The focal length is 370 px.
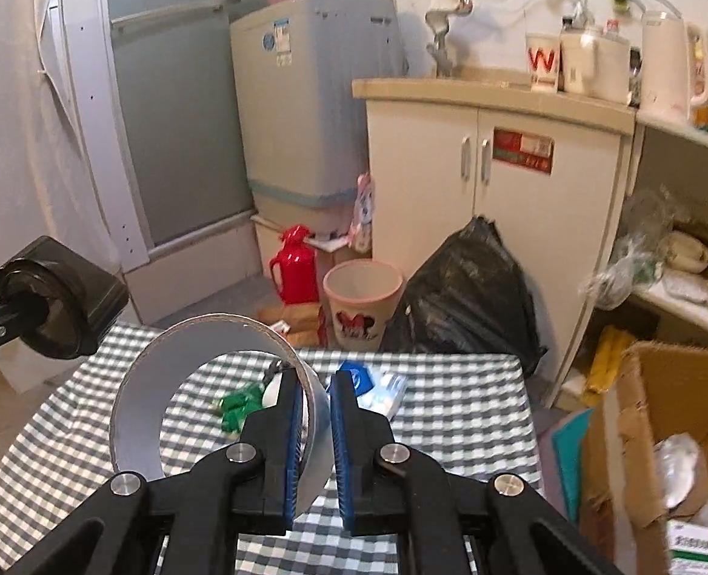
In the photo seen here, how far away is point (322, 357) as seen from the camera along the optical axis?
444 mm

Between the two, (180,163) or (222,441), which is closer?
(222,441)

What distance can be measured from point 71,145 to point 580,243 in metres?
1.41

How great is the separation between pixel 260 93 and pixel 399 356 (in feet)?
3.42

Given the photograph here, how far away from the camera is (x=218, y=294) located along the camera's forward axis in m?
1.51

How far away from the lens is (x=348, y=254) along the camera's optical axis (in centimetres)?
124.9

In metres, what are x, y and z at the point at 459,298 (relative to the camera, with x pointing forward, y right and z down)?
(0.847, 0.246, 0.025)

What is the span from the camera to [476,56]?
104.0 cm

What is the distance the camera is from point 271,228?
1403 millimetres

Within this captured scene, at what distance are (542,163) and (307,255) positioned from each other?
0.73m

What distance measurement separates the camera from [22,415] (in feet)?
2.94

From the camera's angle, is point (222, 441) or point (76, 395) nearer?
point (222, 441)

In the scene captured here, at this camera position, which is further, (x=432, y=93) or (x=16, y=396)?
(x=16, y=396)

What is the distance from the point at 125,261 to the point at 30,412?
0.70 m

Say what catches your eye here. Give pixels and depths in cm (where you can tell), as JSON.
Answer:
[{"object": "wide white tape roll", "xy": [219, 398]}, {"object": "red flask", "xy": [294, 265], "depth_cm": 113.7}, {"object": "black rubbish bag", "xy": [467, 295], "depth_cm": 83.2}, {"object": "blue-and-white packet", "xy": [379, 389], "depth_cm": 37.5}, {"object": "pink bin", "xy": [361, 304], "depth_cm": 104.8}]

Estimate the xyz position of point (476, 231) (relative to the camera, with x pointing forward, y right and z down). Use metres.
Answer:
(0.817, 0.281, -0.125)

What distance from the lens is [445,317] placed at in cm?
86.3

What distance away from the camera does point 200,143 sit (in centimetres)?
123.5
